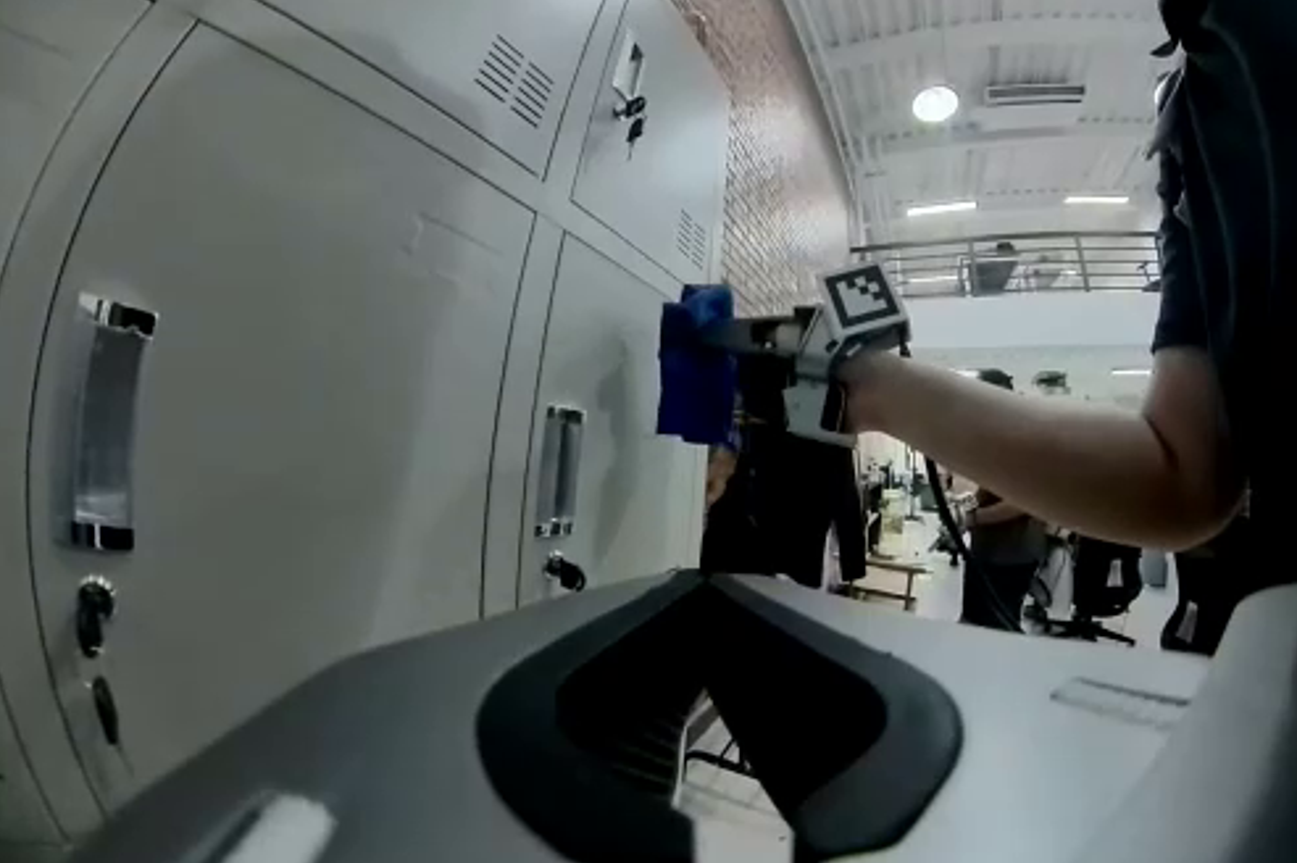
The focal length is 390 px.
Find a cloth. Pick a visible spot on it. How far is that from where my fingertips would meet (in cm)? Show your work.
Where the fingertips would meet: pixel (731, 567), depth ≈ 11.0 cm
Cloth: pixel (701, 364), depth ≈ 38.3 cm
Ahead = object depth − fingertip depth = 38.3 − 11.0 = 27.3 cm
Right of the fingertips ≈ -1.1 cm
Down from the fingertips ≈ -7.3 cm
Distance = √(ahead² + right² + down²) = √(27.3² + (-1.1)² + (-7.3)²) = 28.3 cm
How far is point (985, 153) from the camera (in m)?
3.911
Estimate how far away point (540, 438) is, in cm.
29.1
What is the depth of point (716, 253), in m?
0.568
